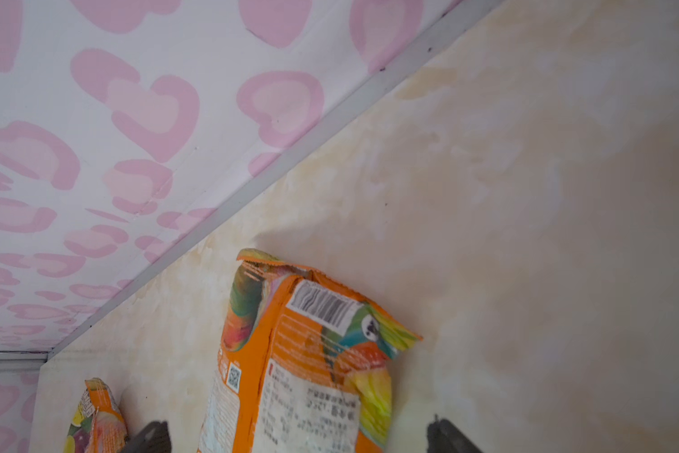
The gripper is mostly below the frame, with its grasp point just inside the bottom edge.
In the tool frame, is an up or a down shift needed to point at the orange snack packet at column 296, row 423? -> down
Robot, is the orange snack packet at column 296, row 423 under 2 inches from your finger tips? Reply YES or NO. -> YES
